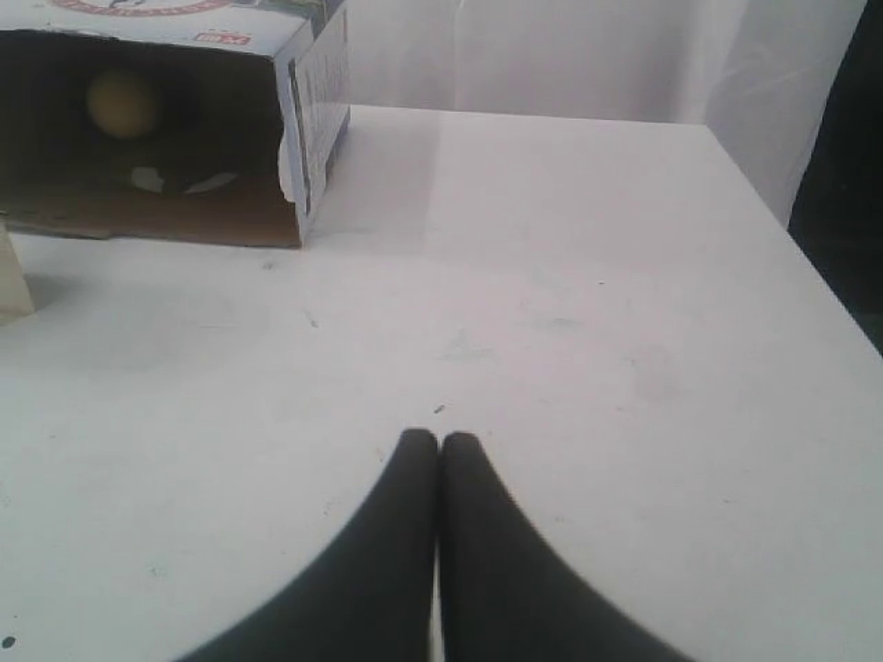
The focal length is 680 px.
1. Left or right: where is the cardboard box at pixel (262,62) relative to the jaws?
Left, I think.
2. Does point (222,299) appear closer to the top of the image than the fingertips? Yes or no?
Yes.
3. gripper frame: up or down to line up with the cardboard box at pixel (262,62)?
It's up.
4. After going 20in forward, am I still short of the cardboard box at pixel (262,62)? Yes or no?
No
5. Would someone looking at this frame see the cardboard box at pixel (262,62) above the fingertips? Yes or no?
Yes.
